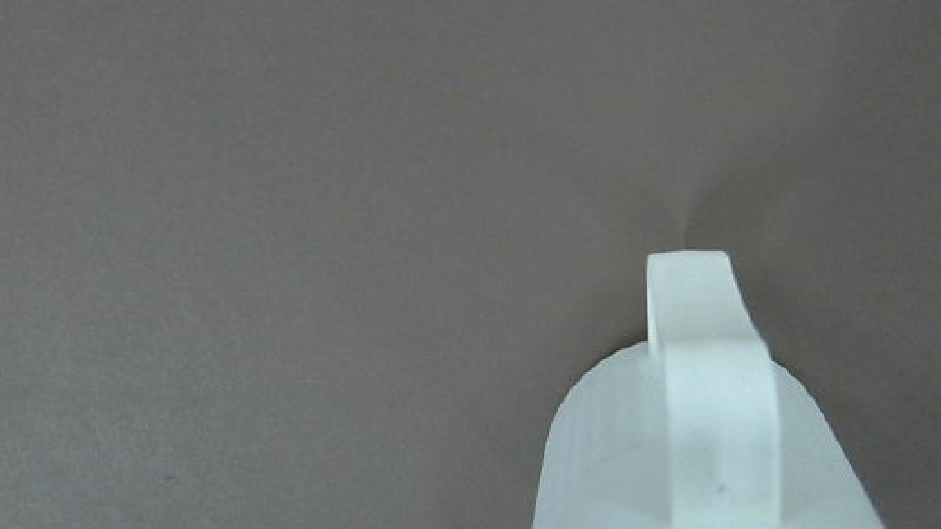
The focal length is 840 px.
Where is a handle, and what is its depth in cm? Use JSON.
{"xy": [707, 343], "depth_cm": 14.7}
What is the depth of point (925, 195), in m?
0.208
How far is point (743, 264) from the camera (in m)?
0.216
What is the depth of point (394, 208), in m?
0.220
